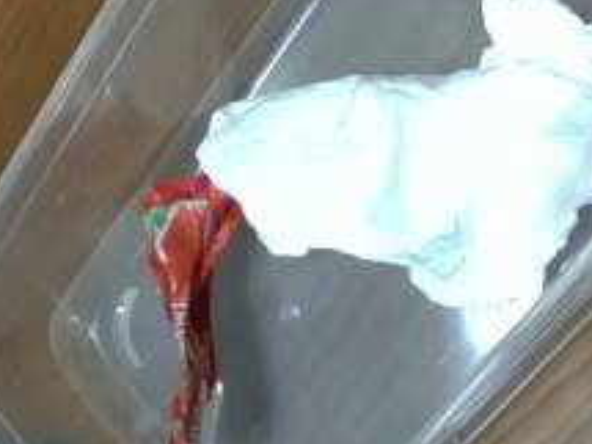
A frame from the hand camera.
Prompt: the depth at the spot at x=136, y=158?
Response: 42.0 cm.

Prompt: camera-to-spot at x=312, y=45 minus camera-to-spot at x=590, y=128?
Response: 9.9 cm.

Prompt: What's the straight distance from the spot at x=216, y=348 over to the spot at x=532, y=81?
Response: 18.9 cm.

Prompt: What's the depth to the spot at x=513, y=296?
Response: 34.3 cm.

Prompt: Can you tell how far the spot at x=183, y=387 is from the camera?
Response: 36.3 cm.

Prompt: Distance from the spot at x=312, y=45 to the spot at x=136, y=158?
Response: 9.5 cm.

